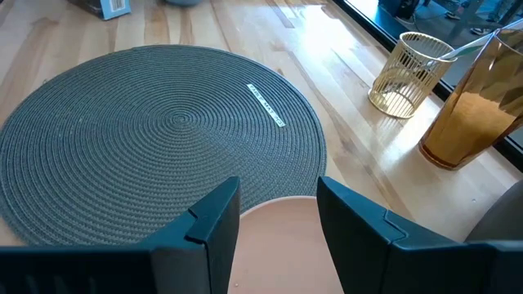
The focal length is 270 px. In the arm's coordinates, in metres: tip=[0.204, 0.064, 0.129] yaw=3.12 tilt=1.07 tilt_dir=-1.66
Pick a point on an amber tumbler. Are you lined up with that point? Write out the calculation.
Amber tumbler: pixel (480, 114)
Where the gripper would land if it went straight down: (254, 283)
Gap right in the picture ≈ 0.240 m
Gap up in the picture ≈ 0.157 m
Picture right, in the arm's axes = (cos(yaw), sin(yaw)) = (cos(3.12), sin(3.12)) = (-1.000, 0.022)
Picture up, in the arm's axes = (-sin(yaw), cos(yaw)) = (-0.022, -1.000)
Move = gap right * picture right + gap up * picture up = 0.240 * (-1.000, 0.022) + 0.157 * (-0.022, -1.000) = (-0.243, -0.152) m
New position = tip + move = (0.204, 0.064) + (-0.243, -0.152) = (-0.039, -0.088) m
Length of the move = sqrt((-0.243)^2 + (-0.152)^2) = 0.287 m
Lined up (within 0.02 m)? 0.287 >= 0.02, so no
